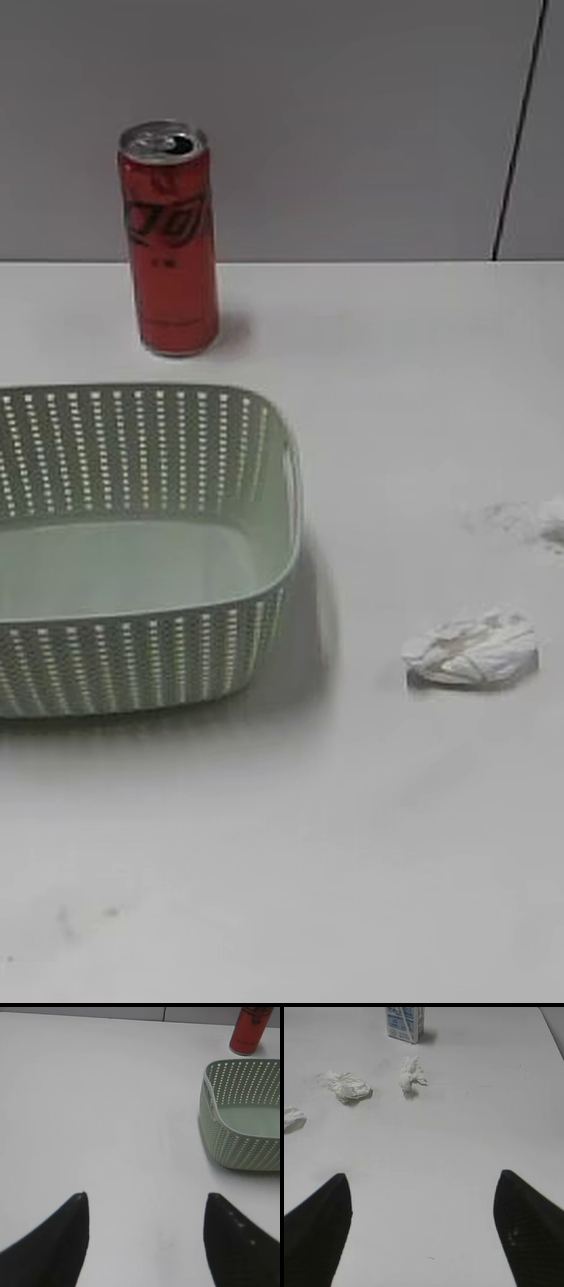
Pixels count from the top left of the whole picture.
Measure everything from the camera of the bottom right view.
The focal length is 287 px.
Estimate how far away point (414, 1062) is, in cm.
46.4
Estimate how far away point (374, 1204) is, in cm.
33.9
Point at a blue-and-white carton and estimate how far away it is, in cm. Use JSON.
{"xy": [405, 1020], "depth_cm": 51.0}
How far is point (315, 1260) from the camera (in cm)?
8.5
